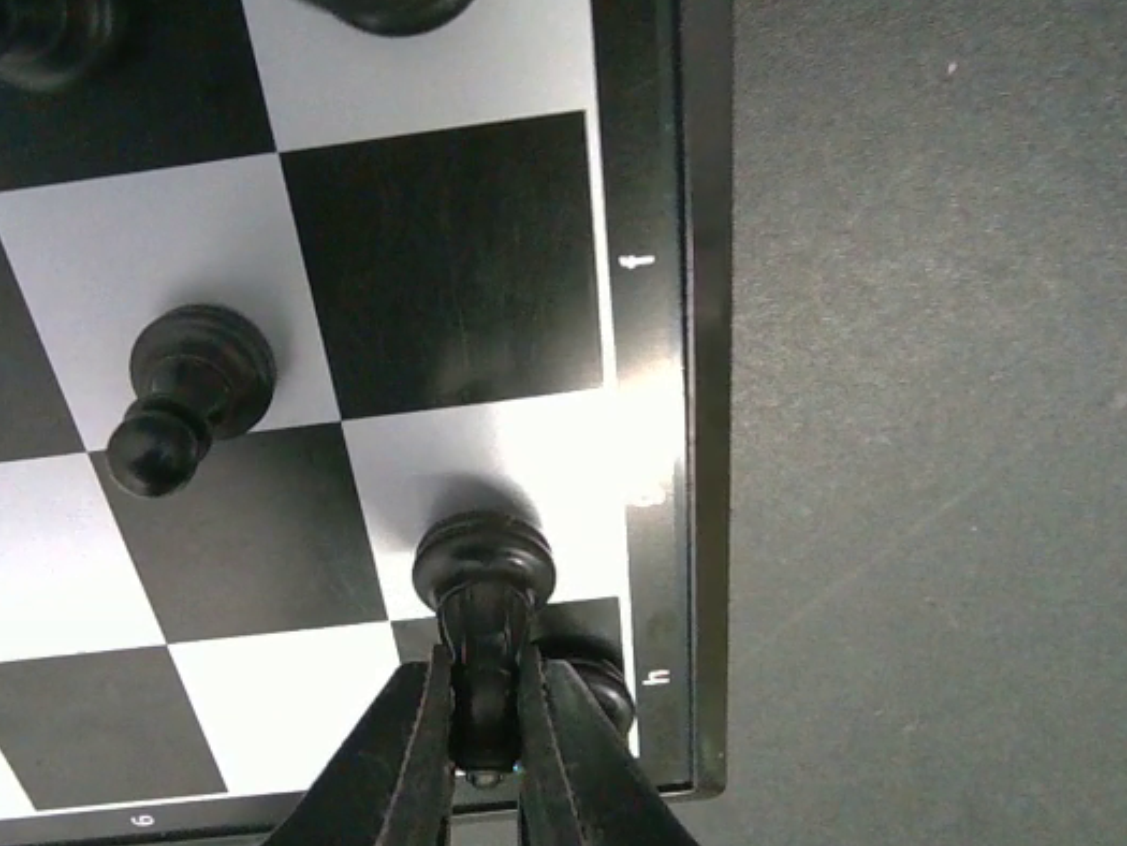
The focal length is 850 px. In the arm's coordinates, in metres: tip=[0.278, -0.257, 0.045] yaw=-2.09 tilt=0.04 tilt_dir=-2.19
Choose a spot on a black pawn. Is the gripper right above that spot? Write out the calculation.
Black pawn: at (200, 361)
Where the gripper would land: (488, 701)
Error right in the image ~ -0.030 m
Error up in the image ~ 0.038 m
Image right, in the arm's axes = (cos(yaw), sin(yaw)) = (cos(-2.09), sin(-2.09)) = (-0.496, -0.868)
Image up, in the arm's axes = (-sin(yaw), cos(yaw)) = (0.868, -0.496)
Move = error right * image right + error up * image up = -0.030 * (-0.496, -0.868) + 0.038 * (0.868, -0.496) = (0.048, 0.007) m
Target = tip + move = (0.278, -0.257) + (0.048, 0.007) = (0.326, -0.250) m
Length of the move = sqrt(0.048**2 + 0.007**2) = 0.049 m
Lined up (within 0.02 m)? 0.049 >= 0.02, so no
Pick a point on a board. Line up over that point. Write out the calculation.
Board: at (46, 658)
Where the gripper would land: (488, 701)
Error right in the image ~ -0.062 m
Error up in the image ~ -0.011 m (measured in the arm's xy plane; from this camera angle, the point appears above the landing spot)
Image right, in the arm's axes = (cos(yaw), sin(yaw)) = (cos(-2.09), sin(-2.09)) = (-0.496, -0.868)
Image up, in the arm's axes = (-sin(yaw), cos(yaw)) = (0.868, -0.496)
Move = error right * image right + error up * image up = -0.062 * (-0.496, -0.868) + (-0.011) * (0.868, -0.496) = (0.021, 0.059) m
Target = tip + move = (0.278, -0.257) + (0.021, 0.059) = (0.299, -0.198) m
Length of the move = sqrt(0.021**2 + 0.059**2) = 0.063 m
Lined up before the move (within 0.02 m)? 0.063 >= 0.02, so no
